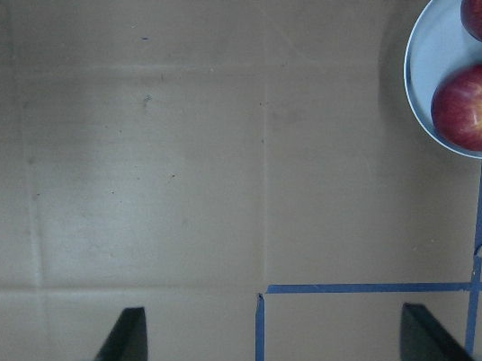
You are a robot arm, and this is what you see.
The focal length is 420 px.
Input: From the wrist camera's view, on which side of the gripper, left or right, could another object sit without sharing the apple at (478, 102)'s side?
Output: left
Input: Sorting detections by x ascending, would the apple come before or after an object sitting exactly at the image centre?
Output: after
